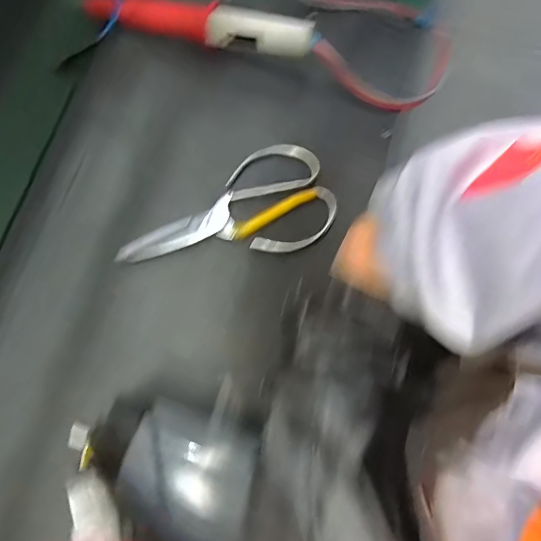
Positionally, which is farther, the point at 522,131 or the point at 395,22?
the point at 395,22

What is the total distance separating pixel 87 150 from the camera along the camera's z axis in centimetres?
46.5

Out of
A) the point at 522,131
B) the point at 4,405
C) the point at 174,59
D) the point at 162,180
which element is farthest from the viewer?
the point at 162,180

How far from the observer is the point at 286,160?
0.411 meters

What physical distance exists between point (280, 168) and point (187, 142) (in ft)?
0.434

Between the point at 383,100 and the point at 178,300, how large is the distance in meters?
0.295

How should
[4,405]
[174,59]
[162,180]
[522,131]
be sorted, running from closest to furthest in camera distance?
[522,131]
[4,405]
[174,59]
[162,180]

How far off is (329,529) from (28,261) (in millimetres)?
424

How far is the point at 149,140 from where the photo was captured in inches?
18.45

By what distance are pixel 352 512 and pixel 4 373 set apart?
37.6 centimetres

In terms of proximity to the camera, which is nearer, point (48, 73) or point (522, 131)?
point (522, 131)

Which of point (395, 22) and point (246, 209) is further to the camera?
point (395, 22)

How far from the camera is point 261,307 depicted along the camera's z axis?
1.258 feet

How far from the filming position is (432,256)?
8.18 inches

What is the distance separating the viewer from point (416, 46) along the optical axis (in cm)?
46.7

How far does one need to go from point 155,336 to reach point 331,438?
222 mm

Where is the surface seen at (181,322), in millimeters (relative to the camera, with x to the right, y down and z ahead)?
(-81, 48, 369)

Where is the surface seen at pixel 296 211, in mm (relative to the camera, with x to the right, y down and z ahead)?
(25, -57, 396)

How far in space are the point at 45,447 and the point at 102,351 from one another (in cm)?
11.3

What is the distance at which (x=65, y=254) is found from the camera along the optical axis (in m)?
0.473

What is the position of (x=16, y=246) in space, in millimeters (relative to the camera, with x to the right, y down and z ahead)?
(-283, -27, 452)

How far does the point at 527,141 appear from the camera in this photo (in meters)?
0.238

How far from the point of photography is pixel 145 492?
0.255m
